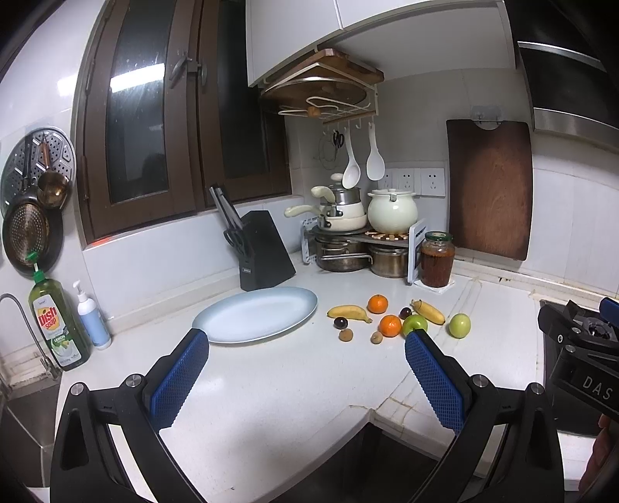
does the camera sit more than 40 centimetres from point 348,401 nope
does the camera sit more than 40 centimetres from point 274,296 yep
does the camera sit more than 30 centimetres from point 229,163 yep
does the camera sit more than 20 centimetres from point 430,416 yep
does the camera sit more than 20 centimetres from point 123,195 yep
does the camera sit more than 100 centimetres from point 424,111 nope
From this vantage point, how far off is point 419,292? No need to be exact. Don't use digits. sixty centimetres
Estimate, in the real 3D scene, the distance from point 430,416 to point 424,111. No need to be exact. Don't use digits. eighty centimetres
